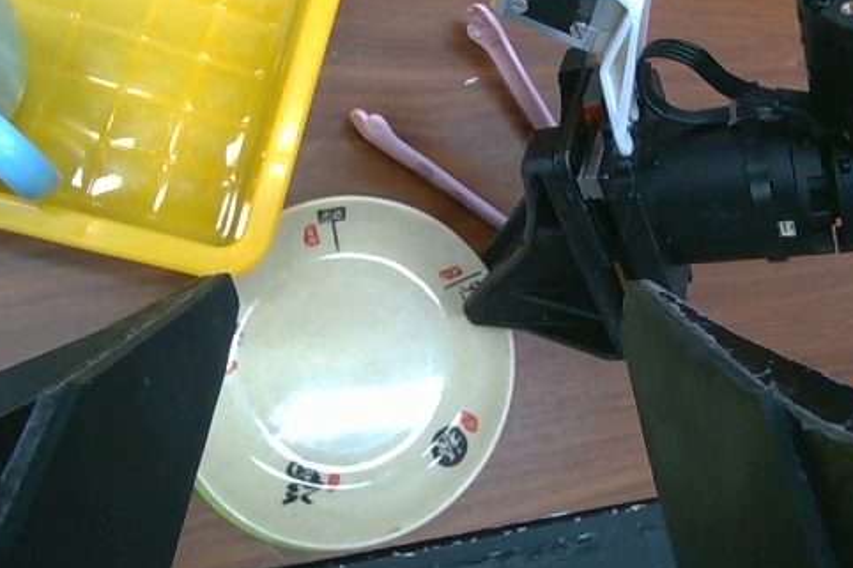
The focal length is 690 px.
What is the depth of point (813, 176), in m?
0.213
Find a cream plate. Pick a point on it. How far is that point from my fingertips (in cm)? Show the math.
Where the fingertips would meet: at (426, 298), depth: about 14.8 cm
Cream plate: at (360, 413), depth: about 31.5 cm
Forward = object depth - fingertip depth = 31.5 - 14.8 = 16.7 cm
Right of the fingertips: about -3.9 cm
Down from the fingertips: about 8.0 cm
Distance = sqrt(forward^2 + right^2 + down^2) = sqrt(16.7^2 + (-3.9)^2 + 8.0^2) = 18.9 cm
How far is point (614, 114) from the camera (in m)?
0.222
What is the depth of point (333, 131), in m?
0.338
